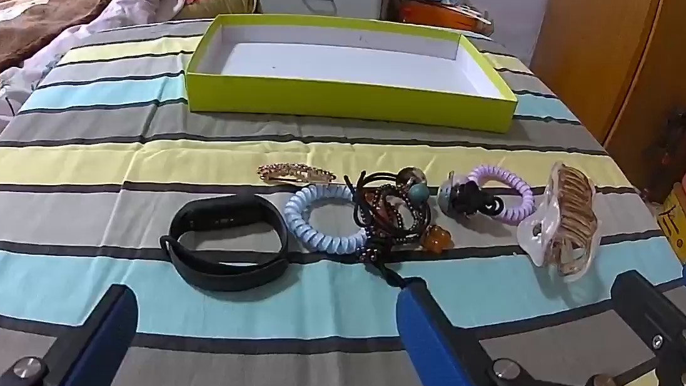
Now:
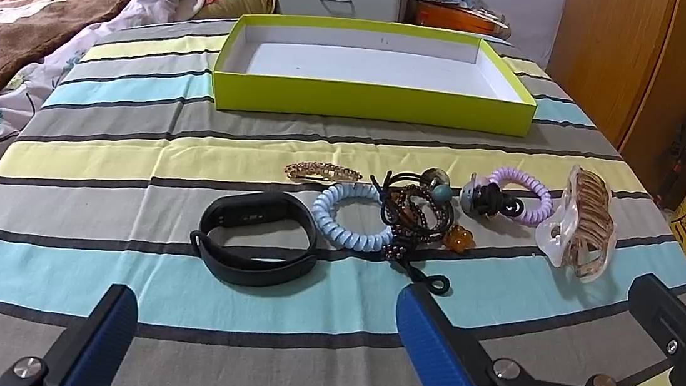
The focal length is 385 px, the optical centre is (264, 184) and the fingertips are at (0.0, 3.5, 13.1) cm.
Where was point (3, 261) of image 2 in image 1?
out of view
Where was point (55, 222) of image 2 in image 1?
[30, 228]
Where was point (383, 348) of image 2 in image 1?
[358, 353]
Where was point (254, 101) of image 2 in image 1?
[228, 102]
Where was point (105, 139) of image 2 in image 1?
[80, 144]
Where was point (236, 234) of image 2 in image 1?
[207, 238]
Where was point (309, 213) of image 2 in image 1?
[280, 215]
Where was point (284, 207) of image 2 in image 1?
[257, 210]
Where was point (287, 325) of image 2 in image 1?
[259, 330]
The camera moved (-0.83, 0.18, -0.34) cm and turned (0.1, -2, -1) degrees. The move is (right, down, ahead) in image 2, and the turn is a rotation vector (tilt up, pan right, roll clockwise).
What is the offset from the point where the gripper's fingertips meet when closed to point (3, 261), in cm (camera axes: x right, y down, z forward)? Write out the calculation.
Match in image 1: out of view, so can't triangulate
Depth by eye ≈ 19.6 cm
Right of the camera ≈ -16.3 cm
Down from the camera ≈ 4.7 cm
From the fingertips = (right, down, depth) − fingertips = (-16.3, 4.7, 19.6) − (0.0, 3.5, 13.1) = (-16.3, 1.2, 6.5) cm
Between the fingers? no
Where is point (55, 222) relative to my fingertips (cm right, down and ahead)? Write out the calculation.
Match in image 1: (30, 228)
Lens distortion: too large to triangulate
Depth by eye ≈ 22.1 cm
Right of the camera ≈ -13.5 cm
Down from the camera ≈ 2.4 cm
From the fingertips = (right, down, depth) − fingertips = (-13.5, 2.4, 22.1) − (0.0, 3.5, 13.1) = (-13.5, -1.1, 9.0) cm
Between the fingers? no
